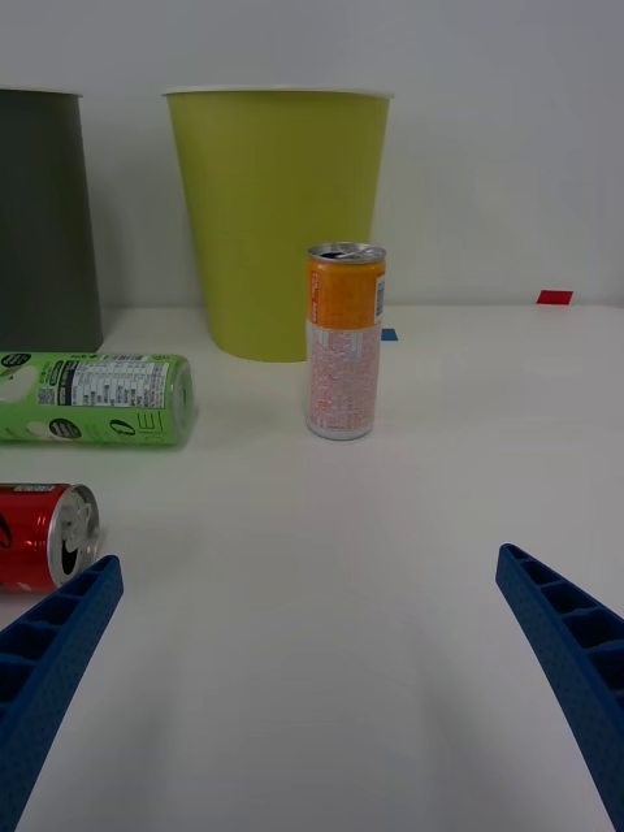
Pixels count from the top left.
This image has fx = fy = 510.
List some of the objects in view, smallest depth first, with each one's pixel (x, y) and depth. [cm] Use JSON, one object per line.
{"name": "red soda can", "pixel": [50, 533], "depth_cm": 23.3}
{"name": "orange can", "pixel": [346, 280], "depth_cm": 31.8}
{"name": "green can", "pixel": [94, 398], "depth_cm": 33.9}
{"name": "yellow-green bin", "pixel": [272, 174], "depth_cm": 40.8}
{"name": "dark gray bin", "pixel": [50, 299], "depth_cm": 45.4}
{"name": "blue tape piece", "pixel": [389, 334], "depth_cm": 57.3}
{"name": "red tape piece", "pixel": [546, 297], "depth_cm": 67.2}

